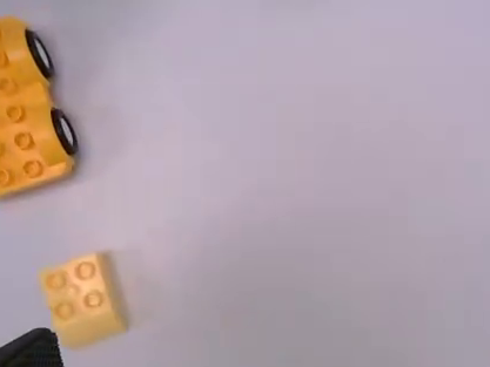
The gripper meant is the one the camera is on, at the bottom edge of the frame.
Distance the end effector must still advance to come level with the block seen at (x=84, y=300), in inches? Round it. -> Looks like 5 in.
